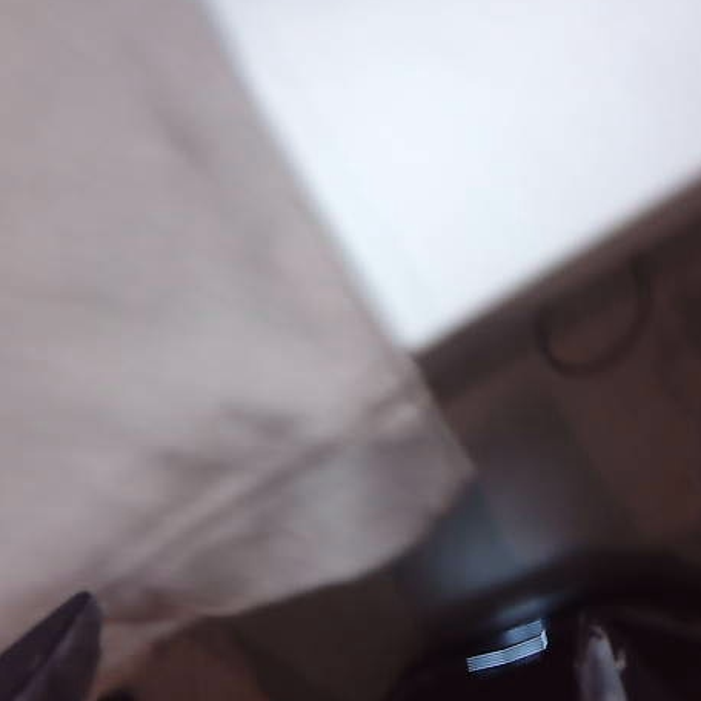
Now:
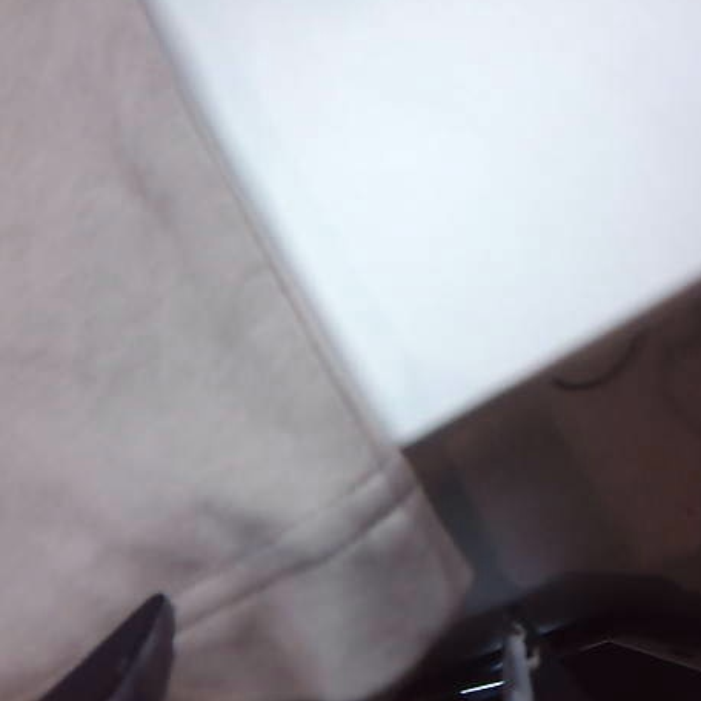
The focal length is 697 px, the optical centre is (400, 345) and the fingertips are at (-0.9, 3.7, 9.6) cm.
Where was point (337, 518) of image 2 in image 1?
[355, 412]
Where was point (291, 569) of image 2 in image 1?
[313, 462]
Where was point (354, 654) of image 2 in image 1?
[361, 529]
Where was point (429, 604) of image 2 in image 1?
[433, 486]
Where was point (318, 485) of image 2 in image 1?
[336, 381]
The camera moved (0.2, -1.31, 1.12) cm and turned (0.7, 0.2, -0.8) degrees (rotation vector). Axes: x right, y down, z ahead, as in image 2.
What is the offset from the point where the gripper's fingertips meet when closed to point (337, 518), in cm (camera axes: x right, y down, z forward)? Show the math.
Same point in image 1: (355, 412)
Lens distortion: small
With the camera's turn undone = (355, 412) rotated by (-0.7, -0.2, 0.8) degrees = (352, 420)
Disparity in y = 420 - 518 = -98 px
Pixels from centre = 420 - 345 = 75 px
Depth = (focal length * move down - pixels from centre * move ahead) / disparity = (697 * (-1.31) - 75 * 1.12) / (-98) = (-913.07 - 84) / (-98) = -997.07 / (-98) = 10.2 cm
Right of the camera = (x - centre x) * depth / focal length = (337 - 400) * 10.2 / 697 = -0.9 cm
Down from the camera = (y - centre y) * depth / focal length = (518 - 345) * 10.2 / 697 = 2.5 cm
Offset = (right, down, depth) - fingertips = (-0.9, 2.5, 10.2) - (-0.9, 3.7, 9.6) = (0.0, -1.2, 0.6) cm
Between the fingers? maybe
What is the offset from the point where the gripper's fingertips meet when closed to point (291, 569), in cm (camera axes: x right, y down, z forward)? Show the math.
Same point in image 1: (313, 462)
Lens distortion: small
With the camera's turn undone = (313, 462) rotated by (-0.7, -0.2, 0.8) degrees = (309, 470)
Disparity in y = 470 - 569 = -99 px
Pixels from centre = 470 - 345 = 125 px
Depth = (focal length * move down - pixels from centre * move ahead) / disparity = (697 * (-1.31) - 125 * 1.12) / (-99) = (-913.07 - 140) / (-99) = -1053.07 / (-99) = 10.6 cm
Right of the camera = (x - centre x) * depth / focal length = (291 - 400) * 10.6 / 697 = -1.7 cm
Down from the camera = (y - centre y) * depth / focal length = (569 - 345) * 10.6 / 697 = 3.4 cm
Offset = (right, down, depth) - fingertips = (-1.7, 3.4, 10.6) - (-0.9, 3.7, 9.6) = (-0.8, -0.3, 1.0) cm
Between the fingers? maybe
